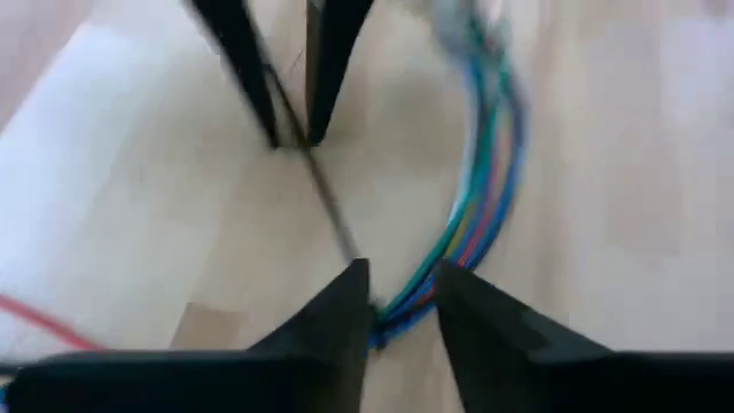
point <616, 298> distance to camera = 165 millimetres
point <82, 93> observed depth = 163 millimetres
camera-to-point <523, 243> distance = 167 millimetres
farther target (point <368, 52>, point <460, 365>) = point <368, 52>
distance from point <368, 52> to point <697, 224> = 184 millimetres
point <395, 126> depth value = 174 millimetres
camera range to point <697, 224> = 180 millimetres
